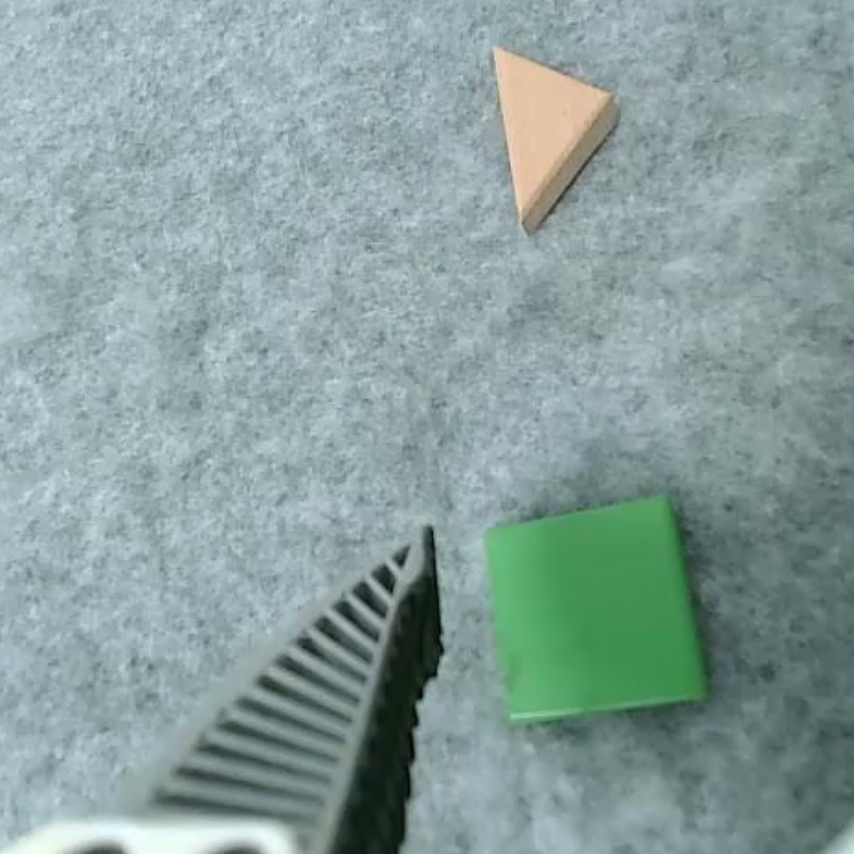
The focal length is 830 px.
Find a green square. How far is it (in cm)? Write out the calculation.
Pixel: (592, 606)
Opposite edges: (573, 513), (611, 712)
Size in the image = √((611 − 573)² + (712 − 513)²) = 203 px
Physical size ≈ 3.5 cm
Distance = focal length × physical size / size in the image = 830 × 3.5 / 203 = 14.3 cm
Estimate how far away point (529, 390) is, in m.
0.169
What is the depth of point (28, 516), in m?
0.199
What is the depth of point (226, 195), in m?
0.207
